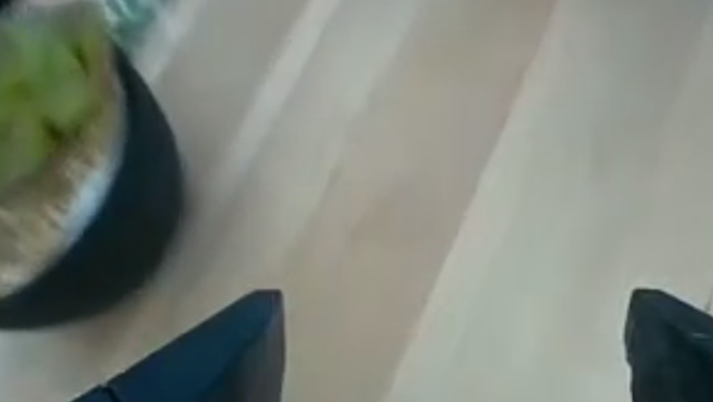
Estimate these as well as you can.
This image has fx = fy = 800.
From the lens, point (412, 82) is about 27.4 centimetres away.
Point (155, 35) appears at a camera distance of 32.7 centimetres.
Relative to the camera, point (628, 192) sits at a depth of 23.2 centimetres.
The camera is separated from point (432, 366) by 23.1 centimetres.
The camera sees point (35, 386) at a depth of 27.5 centimetres.
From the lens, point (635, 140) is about 23.8 centimetres away.
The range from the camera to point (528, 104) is 25.5 centimetres.
